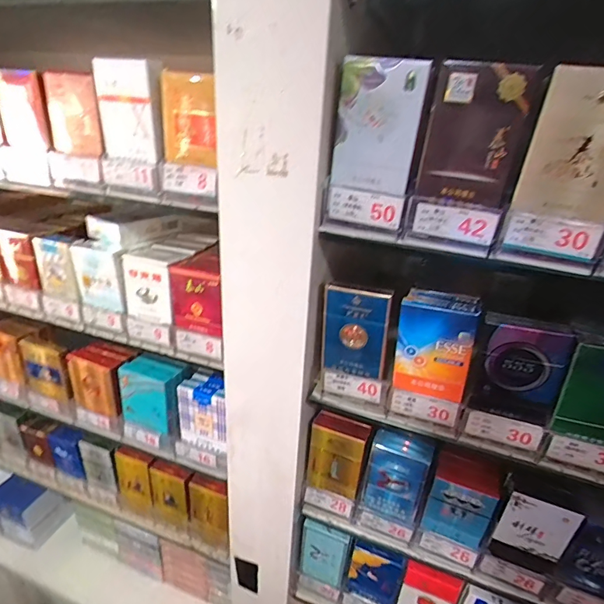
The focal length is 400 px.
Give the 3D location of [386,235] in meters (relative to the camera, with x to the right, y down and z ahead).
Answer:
(0.062, -0.049, 0.295)

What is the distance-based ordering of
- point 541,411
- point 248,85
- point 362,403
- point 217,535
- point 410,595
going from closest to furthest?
1. point 248,85
2. point 541,411
3. point 362,403
4. point 410,595
5. point 217,535

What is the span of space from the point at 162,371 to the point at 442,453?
0.33m

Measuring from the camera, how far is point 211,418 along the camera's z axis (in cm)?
46.4

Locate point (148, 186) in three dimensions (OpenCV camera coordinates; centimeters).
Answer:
(-13.5, -10.2, 35.6)

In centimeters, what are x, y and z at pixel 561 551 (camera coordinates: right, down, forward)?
(23.3, 22.3, 36.2)

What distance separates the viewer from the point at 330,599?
50.8cm

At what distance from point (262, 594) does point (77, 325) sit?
41.7 cm

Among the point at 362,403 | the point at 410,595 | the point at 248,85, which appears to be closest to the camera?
the point at 248,85

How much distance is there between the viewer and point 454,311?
0.30 meters

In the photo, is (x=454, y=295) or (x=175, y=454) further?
(x=175, y=454)

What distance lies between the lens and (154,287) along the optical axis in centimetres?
40.9

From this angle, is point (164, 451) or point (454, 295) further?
point (164, 451)

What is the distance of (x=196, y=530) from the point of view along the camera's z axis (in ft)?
1.84

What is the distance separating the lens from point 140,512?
0.59 meters

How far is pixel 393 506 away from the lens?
0.42 m

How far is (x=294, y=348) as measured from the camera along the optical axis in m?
0.36

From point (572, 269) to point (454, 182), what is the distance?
9.4 cm

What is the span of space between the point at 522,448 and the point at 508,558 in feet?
0.46

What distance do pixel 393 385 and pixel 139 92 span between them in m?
0.32

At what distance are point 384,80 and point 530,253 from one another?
0.486 ft

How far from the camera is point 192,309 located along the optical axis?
397mm

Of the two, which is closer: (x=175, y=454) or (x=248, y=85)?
(x=248, y=85)
